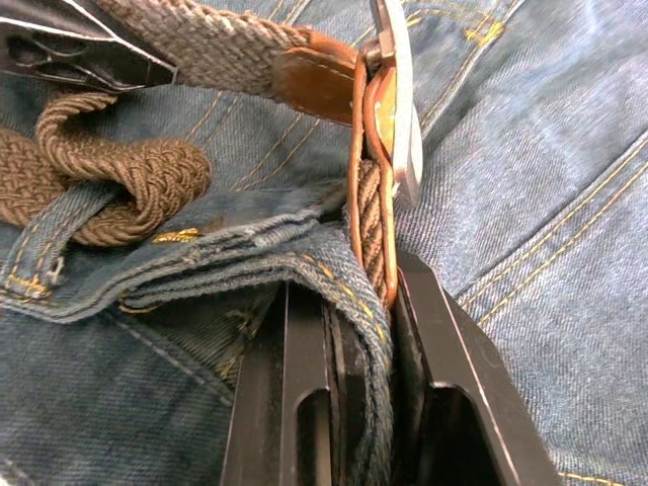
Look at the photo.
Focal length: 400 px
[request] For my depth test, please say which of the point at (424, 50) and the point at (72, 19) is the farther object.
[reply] point at (424, 50)
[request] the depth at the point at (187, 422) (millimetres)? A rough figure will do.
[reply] 88
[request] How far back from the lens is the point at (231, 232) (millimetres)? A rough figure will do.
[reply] 74
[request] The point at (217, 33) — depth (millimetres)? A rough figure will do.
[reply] 98
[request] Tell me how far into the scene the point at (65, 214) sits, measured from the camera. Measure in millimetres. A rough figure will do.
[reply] 100
